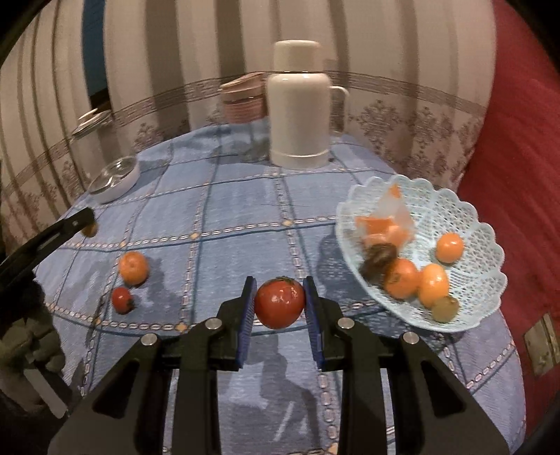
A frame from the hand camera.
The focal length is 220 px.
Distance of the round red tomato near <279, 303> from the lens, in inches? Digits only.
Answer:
3.9
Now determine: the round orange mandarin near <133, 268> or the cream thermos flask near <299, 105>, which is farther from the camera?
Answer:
cream thermos flask
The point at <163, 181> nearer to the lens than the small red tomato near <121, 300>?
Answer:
No.
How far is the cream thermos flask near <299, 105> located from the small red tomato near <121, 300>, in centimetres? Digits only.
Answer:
38.1
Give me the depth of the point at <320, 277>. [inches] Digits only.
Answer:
8.7
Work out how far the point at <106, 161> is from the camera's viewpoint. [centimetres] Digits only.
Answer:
42.4
